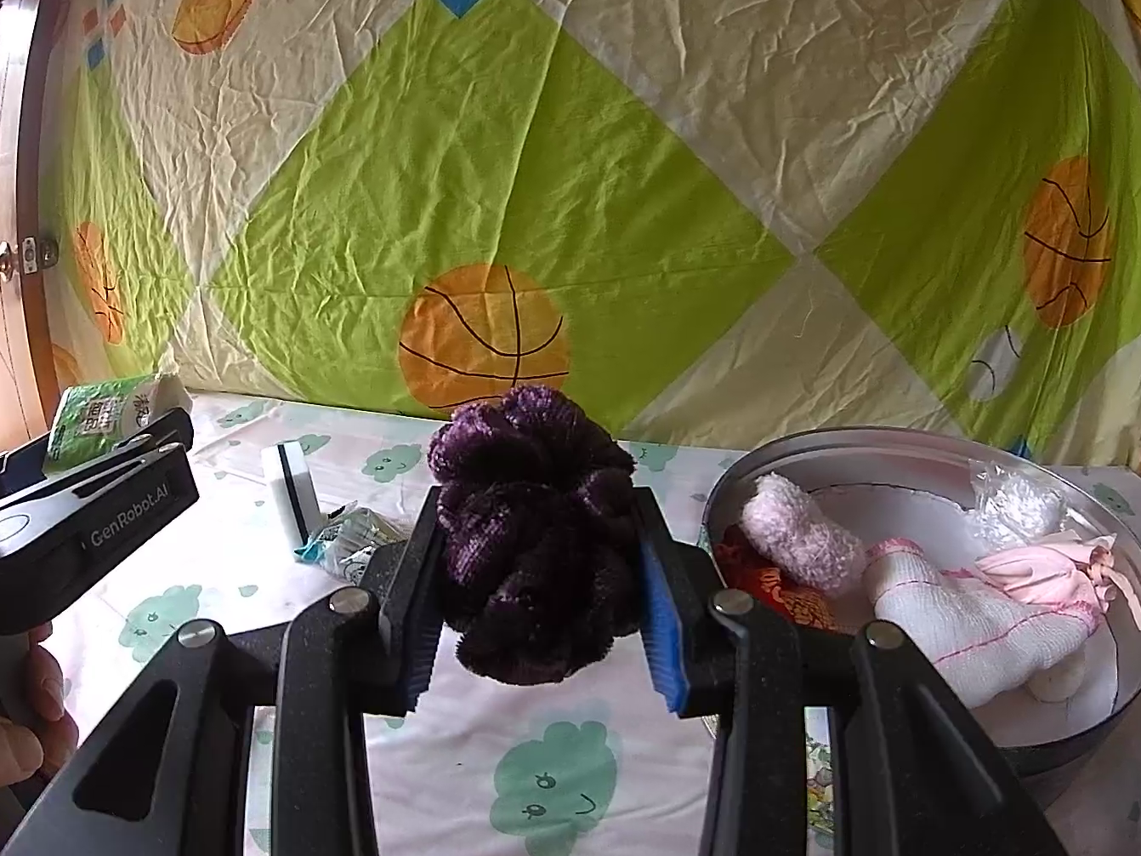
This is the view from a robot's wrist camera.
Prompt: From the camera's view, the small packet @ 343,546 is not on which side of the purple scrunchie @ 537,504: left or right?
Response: right

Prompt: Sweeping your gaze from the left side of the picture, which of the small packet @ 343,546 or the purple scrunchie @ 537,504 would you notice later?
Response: the purple scrunchie

